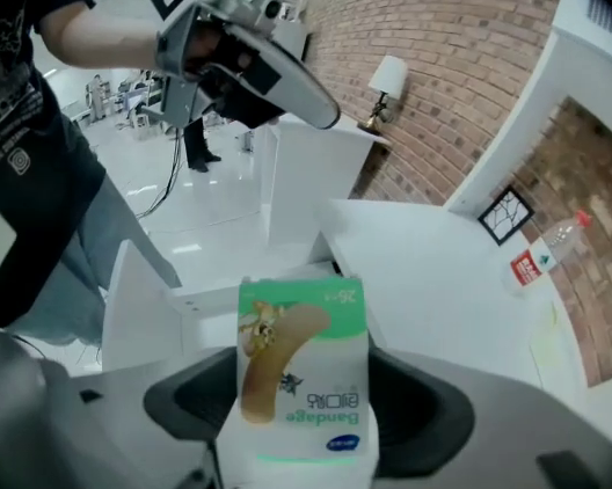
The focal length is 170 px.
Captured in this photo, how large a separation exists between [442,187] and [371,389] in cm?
83.1

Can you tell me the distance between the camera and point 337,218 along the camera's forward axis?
0.780 feet

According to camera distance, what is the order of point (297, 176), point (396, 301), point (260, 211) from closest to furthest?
point (396, 301) → point (297, 176) → point (260, 211)

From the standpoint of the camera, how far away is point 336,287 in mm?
90

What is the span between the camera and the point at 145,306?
0.170m

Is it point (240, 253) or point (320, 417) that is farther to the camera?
point (240, 253)

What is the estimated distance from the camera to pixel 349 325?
0.082 meters

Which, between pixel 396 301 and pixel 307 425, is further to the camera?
pixel 396 301

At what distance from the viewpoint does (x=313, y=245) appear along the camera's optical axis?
305 millimetres

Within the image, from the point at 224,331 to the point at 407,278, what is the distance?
11.97 inches

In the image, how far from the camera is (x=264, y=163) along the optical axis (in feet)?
3.361

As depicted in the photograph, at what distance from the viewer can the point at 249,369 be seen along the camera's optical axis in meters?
0.072

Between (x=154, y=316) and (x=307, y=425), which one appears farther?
(x=154, y=316)

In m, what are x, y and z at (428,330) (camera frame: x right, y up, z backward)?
(0.136, -0.092, -0.157)

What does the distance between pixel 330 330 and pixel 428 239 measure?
10.81 inches

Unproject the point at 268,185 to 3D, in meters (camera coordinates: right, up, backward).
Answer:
(-0.249, 0.395, -1.140)

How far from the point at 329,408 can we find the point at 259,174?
5.266 ft

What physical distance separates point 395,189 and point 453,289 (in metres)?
0.774

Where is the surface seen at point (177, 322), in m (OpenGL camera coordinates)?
(-0.228, -0.135, -0.249)

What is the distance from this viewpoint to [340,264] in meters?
0.201

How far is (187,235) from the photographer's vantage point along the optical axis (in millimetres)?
995

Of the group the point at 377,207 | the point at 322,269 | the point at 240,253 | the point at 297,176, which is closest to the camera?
the point at 377,207

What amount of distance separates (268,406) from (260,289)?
0.202 feet
